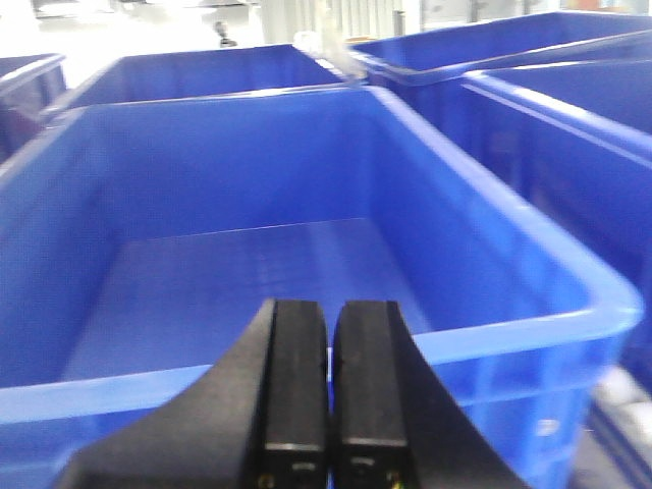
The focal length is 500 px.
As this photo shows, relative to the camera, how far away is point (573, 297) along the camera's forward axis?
0.215 meters

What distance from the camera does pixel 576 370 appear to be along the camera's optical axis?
199mm

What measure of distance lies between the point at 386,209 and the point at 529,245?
0.278 meters

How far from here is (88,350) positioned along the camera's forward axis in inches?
16.25

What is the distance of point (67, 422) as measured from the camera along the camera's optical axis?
16.5cm

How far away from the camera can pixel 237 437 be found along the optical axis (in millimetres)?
69

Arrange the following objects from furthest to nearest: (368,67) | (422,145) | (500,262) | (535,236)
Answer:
(368,67) > (422,145) > (500,262) > (535,236)

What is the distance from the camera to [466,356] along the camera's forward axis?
6.96 inches

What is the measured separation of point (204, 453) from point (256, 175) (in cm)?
51.5

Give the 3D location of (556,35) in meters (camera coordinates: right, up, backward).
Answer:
(0.480, 0.371, -1.006)

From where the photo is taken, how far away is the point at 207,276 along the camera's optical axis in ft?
1.664

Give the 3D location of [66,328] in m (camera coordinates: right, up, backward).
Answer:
(-0.199, -0.086, -0.409)

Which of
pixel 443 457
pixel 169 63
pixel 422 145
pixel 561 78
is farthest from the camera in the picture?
pixel 169 63

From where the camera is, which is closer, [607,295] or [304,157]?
[607,295]

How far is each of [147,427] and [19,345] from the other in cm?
32.2

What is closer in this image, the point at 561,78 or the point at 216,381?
the point at 216,381

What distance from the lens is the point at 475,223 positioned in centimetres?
30.5

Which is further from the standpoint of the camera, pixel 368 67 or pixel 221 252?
pixel 368 67

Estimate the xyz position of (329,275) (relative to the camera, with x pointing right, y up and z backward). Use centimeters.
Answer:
(1.5, -5.3, -49.6)

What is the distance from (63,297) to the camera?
0.413 metres

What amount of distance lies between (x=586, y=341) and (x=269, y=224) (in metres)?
0.433

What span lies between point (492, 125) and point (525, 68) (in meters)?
0.115

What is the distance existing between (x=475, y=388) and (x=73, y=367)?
324mm
